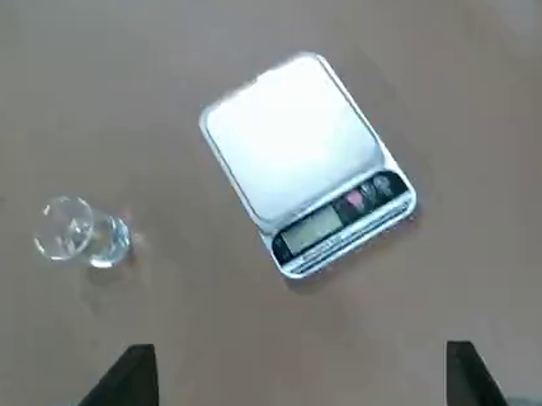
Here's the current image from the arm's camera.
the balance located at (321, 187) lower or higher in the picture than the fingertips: higher
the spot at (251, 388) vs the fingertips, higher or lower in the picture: lower
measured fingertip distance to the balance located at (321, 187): 31 centimeters
